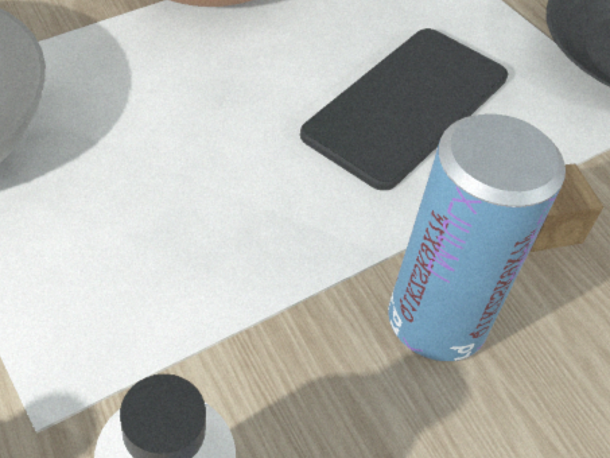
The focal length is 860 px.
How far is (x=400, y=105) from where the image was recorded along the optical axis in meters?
0.563

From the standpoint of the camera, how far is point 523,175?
36.3 cm

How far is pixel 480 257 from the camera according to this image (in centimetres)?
38.6

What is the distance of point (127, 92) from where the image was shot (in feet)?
1.835

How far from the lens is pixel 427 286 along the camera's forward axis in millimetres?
416

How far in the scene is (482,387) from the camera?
0.454m

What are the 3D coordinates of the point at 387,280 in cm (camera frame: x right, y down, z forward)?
(4.5, 2.9, 48.9)

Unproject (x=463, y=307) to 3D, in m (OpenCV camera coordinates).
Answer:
(0.074, 0.037, 0.416)

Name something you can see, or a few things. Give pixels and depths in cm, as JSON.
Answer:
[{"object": "can", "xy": [473, 233], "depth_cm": 37.5}]

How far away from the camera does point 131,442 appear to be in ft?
0.953

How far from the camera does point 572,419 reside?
0.448 metres
